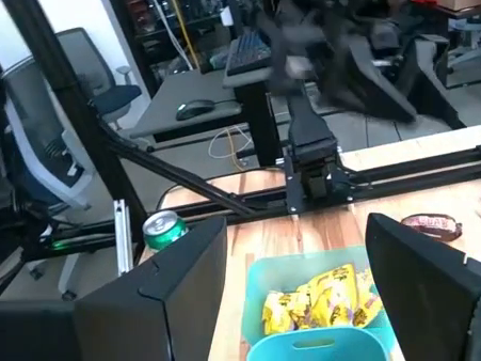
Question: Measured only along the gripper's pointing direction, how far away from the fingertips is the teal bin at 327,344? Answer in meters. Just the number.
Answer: 0.192

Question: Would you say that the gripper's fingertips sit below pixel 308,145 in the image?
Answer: yes

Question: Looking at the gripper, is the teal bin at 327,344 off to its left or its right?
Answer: right

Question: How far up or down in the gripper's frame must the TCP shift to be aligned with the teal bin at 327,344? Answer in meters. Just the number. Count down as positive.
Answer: 0.260

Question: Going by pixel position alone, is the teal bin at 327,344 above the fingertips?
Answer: no

